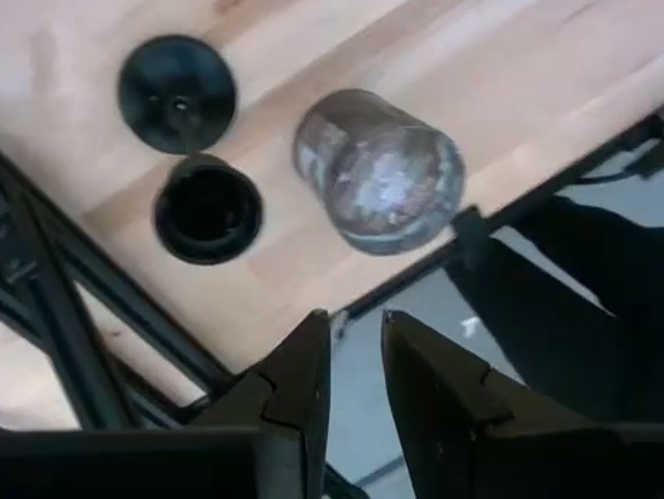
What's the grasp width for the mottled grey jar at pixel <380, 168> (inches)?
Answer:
2.8
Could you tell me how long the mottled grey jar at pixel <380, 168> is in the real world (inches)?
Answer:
4.5
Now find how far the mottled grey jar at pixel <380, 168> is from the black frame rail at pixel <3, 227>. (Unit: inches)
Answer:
8.3
